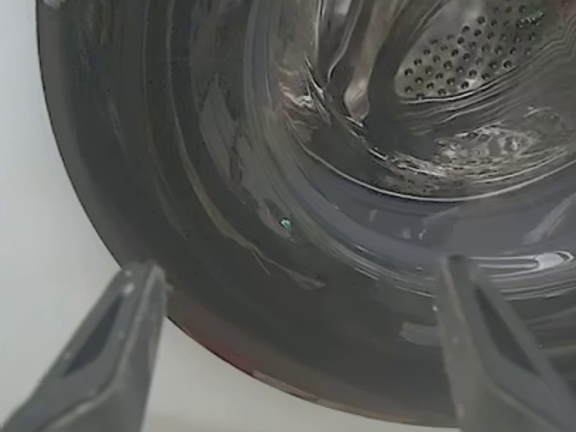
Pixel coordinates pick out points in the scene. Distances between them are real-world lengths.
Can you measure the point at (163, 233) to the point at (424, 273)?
17.8 centimeters
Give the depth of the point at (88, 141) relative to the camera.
38.2 centimeters
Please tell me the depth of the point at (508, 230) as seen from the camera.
48.8 centimeters
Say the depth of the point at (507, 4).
41.3 centimeters
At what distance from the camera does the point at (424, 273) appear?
47.3 centimeters
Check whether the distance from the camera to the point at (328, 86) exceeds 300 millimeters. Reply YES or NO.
YES
